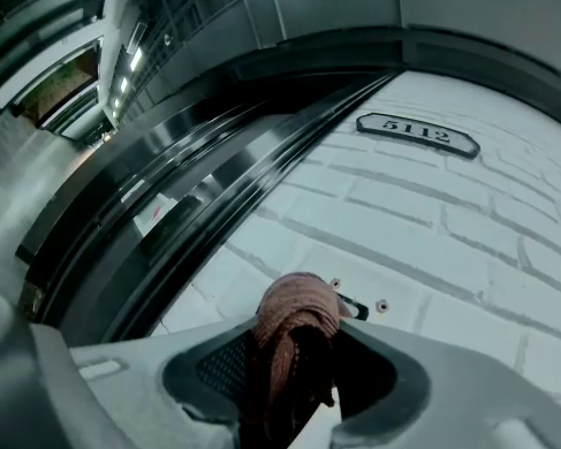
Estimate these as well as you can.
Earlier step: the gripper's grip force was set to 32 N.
**Is it the spot at (169, 317) or the spot at (358, 169) that's farther from the camera?**
spot at (358, 169)

**How far from the camera would you say the spot at (257, 162) is? (Unit: mm) Leave out the unit.**
257

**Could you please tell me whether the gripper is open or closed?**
Closed around a reddish-brown item

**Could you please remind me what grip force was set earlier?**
32 N

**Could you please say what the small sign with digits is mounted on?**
The white brick wall

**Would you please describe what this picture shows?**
A gripper holds a reddish-brown, fabric-like item in front of a white brick wall with a plate reading 5112, beside a dark-framed door or window and a long corridor with ceiling lights.

**Does the spot at (196, 129) appear deeper in the image than the spot at (151, 142)? Write 1 for yes and 0 for no.**
0

**Pick the farther one: the room number plate @ (416, 134) or the cloth @ (293, 319).**
room number plate

